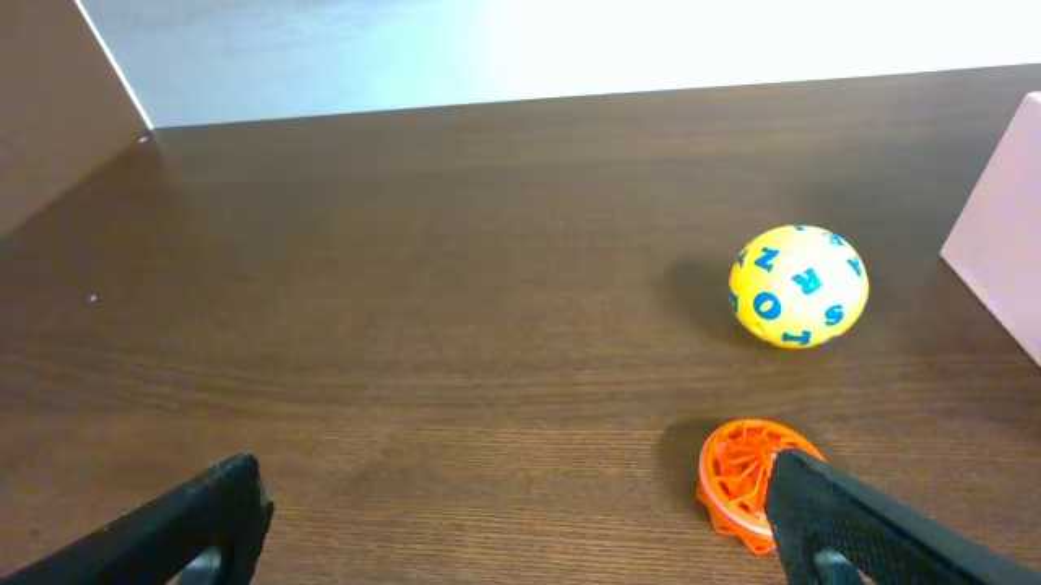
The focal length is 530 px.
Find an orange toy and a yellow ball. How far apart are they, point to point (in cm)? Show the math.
Orange toy: at (745, 441), depth ≈ 22.7 cm
Yellow ball: at (797, 275), depth ≈ 25.3 cm
Offset in the image plane ≈ 8.1 cm
Depth offset = 25.3 - 22.7 = 2.6 cm
Total distance = √(offset in the image plane² + depth offset²) = √(8.1² + 2.6²) = 8.5 cm
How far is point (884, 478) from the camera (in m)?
0.231
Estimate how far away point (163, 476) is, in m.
0.273
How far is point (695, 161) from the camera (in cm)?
45.2
